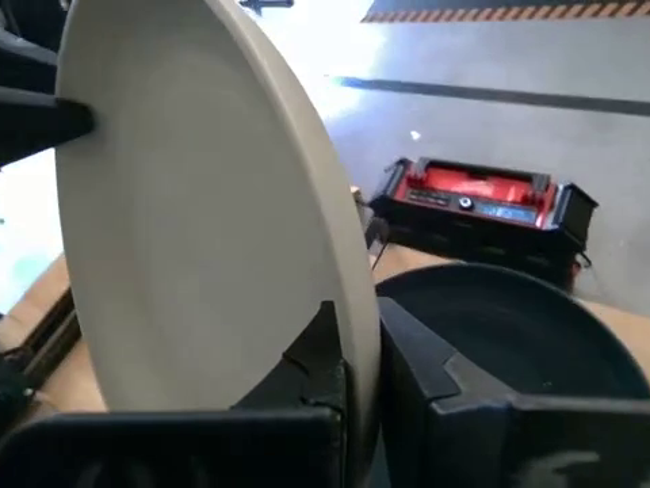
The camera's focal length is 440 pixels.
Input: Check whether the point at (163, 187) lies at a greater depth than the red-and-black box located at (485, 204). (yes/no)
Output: No
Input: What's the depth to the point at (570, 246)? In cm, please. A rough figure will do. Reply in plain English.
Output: From where the picture was taken, the point at (570, 246) is about 101 centimetres away.
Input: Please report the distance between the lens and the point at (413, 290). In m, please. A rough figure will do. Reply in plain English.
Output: Relative to the camera, the point at (413, 290) sits at a depth of 0.30 metres.
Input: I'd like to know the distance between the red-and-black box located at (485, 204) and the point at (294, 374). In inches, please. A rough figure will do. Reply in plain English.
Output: Measured point to point, the red-and-black box located at (485, 204) and the point at (294, 374) are 43 inches apart.
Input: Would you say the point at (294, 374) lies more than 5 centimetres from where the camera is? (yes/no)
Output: Yes
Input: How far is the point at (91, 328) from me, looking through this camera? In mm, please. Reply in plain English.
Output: Relative to the camera, the point at (91, 328) sits at a depth of 216 millimetres.
